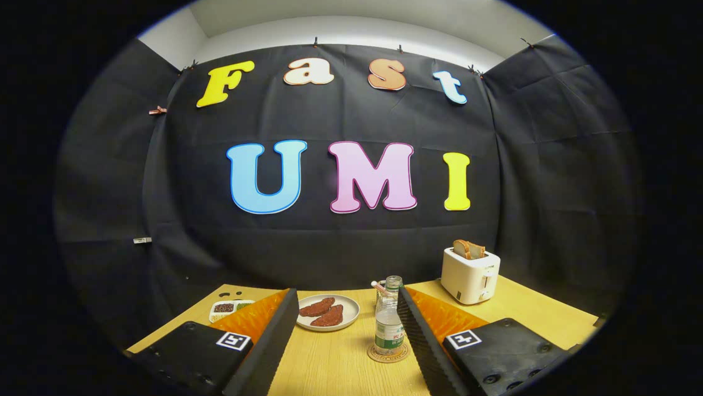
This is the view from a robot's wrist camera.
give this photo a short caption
a two-fingered gripper reaches over a wooden table set with food, in front of a black curtain with colorful letters.
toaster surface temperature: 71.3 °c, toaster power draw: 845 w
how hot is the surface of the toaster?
71.3 °c
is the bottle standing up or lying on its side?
it's standing upright.
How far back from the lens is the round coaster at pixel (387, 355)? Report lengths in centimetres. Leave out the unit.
29.7
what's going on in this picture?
a gripper with black and orange fingers is over a light wooden table with a plate of brown food, a bottle and a white toaster, and big colorful letters hang on a black curtain behind.
